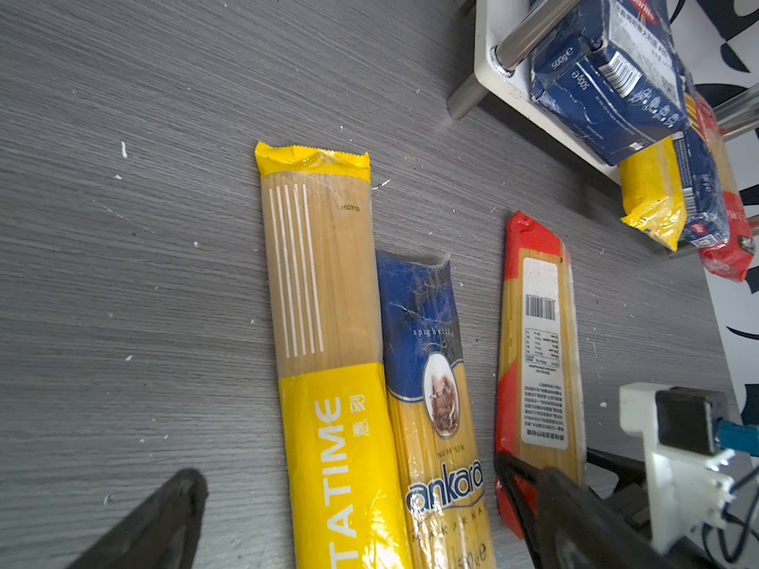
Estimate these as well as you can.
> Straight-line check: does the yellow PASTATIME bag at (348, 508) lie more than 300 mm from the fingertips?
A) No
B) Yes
A
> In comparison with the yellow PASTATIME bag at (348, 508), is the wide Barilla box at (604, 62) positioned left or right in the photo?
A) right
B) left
A
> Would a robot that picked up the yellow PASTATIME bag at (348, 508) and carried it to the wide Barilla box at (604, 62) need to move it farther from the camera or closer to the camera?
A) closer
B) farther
B
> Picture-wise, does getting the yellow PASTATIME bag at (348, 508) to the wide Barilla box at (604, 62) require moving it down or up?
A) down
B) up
B
